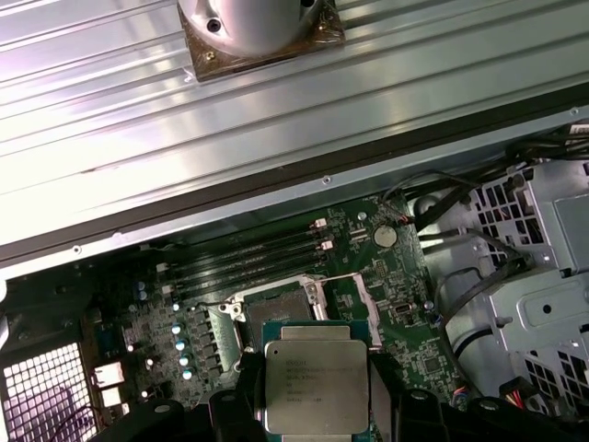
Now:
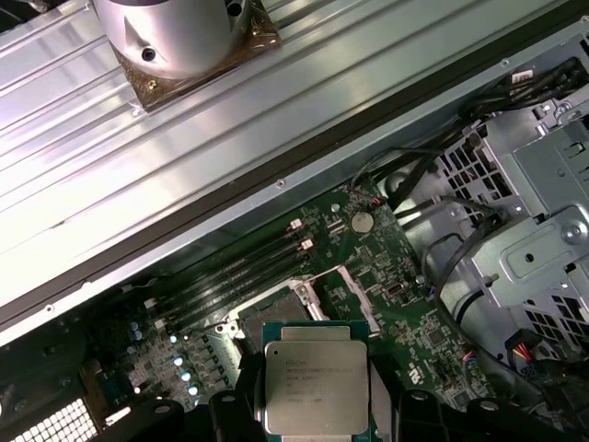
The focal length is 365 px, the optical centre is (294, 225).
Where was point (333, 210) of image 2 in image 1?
[359, 218]
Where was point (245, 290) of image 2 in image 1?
[256, 276]
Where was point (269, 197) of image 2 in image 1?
[312, 190]
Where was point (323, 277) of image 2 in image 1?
[335, 281]
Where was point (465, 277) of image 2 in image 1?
[473, 313]
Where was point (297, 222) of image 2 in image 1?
[322, 221]
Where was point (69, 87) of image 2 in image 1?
[129, 40]
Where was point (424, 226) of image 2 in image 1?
[444, 255]
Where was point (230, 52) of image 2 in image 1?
[292, 41]
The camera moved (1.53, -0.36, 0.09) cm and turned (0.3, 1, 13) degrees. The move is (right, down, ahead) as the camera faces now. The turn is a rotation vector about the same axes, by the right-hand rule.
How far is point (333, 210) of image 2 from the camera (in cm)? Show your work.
Match in image 1: (359, 218)
Lens distortion: small
Corrected for the turn = (359, 218) rotated by (-0.3, -1, -13) degrees = (349, 206)
Parallax in x = 349 - 333 = 16 px
Pixels from centre = 349 - 294 = 55 px
Depth = (focal length * move right - pixels from centre * move ahead) / parallax = (365 * 1.53 - 55 * 0.09) / 16 = (558.45 - 4.95) / 16 = 553.5 / 16 = 34.6 cm
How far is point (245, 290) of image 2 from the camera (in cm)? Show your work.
Match in image 1: (256, 276)
Lens distortion: small
Corrected for the turn = (256, 276) rotated by (-0.3, -1, -13) degrees = (262, 286)
Parallax in x = 262 - 245 = 17 px
Pixels from centre = 262 - 294 = -32 px
Depth = (focal length * move right - pixels from centre * move ahead) / parallax = (365 * 1.53 - (-32) * 0.09) / 17 = (558.45 - (-2.88)) / 17 = 561.33 / 17 = 33.0 cm
